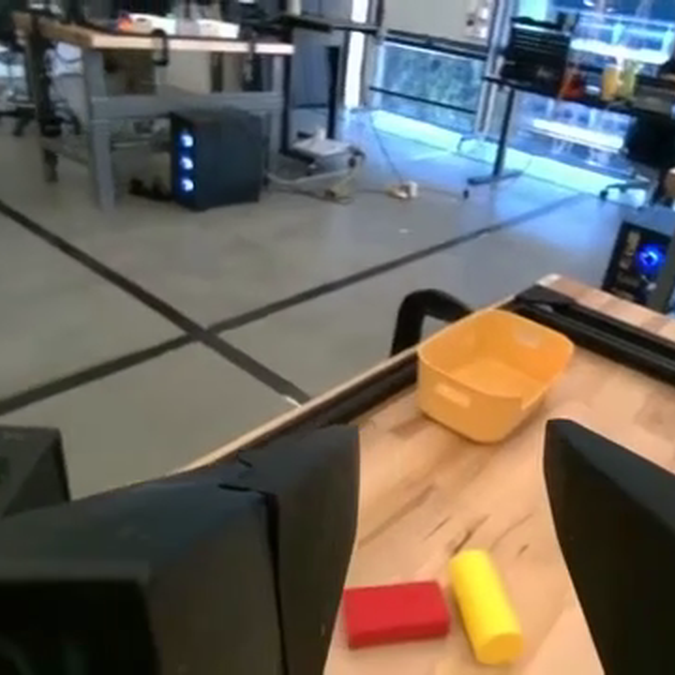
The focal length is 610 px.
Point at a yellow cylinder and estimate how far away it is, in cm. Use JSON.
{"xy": [486, 610], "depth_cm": 35.0}
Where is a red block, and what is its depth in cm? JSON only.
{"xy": [394, 612], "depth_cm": 35.5}
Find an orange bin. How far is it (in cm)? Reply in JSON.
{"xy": [494, 359], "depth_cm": 63.6}
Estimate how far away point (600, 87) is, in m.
3.952
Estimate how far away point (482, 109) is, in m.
4.906
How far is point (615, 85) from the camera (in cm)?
389.1
